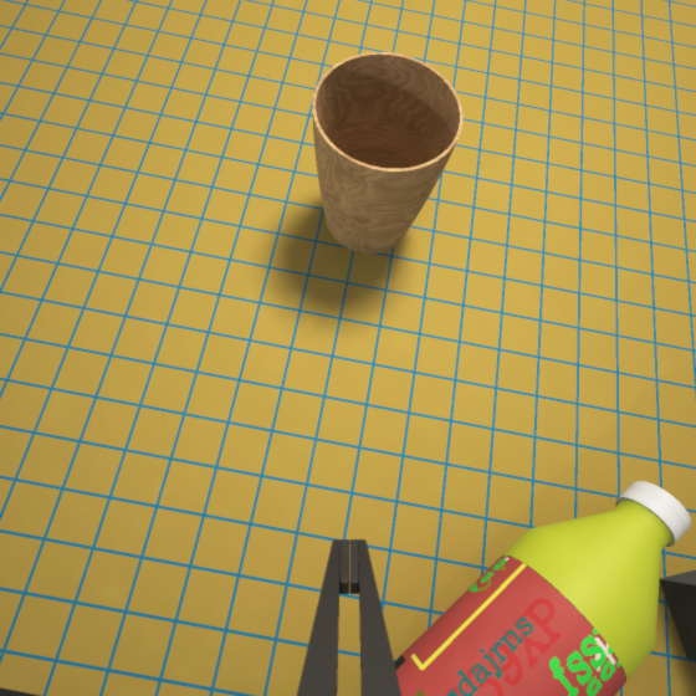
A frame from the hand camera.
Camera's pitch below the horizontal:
70°
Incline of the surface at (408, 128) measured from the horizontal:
84°
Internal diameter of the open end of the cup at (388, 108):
7.3 cm
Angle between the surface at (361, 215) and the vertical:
6°
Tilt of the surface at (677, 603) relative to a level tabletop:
90°
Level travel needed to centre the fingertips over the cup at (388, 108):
20.1 cm
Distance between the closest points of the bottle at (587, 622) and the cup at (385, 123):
17.7 cm
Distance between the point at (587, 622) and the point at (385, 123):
27.6 cm
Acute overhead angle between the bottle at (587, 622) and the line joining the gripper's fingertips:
39°
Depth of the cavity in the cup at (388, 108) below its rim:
9.0 cm
